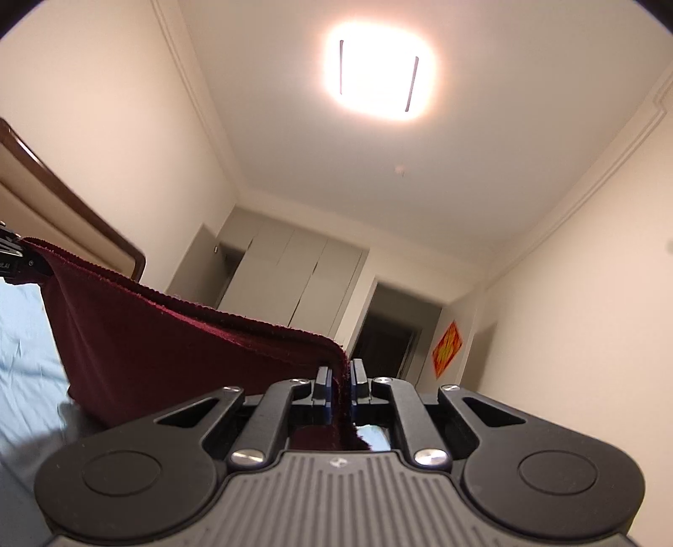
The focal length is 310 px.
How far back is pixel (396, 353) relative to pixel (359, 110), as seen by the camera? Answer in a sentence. It's 273 centimetres deeper.
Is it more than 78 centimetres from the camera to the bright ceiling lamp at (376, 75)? Yes.
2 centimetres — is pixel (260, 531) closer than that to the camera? No.
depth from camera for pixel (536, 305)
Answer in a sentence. Its depth is about 204 centimetres.
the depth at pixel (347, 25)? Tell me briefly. Close to 135 centimetres.
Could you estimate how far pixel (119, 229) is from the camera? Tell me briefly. About 208 centimetres from the camera.
